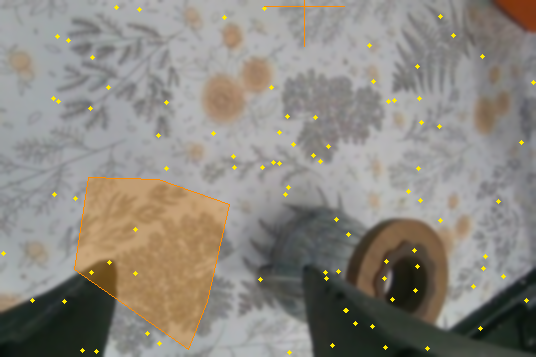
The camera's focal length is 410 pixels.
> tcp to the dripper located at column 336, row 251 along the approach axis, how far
Still 10.3 cm.
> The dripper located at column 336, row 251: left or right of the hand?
Right, judging by the image.
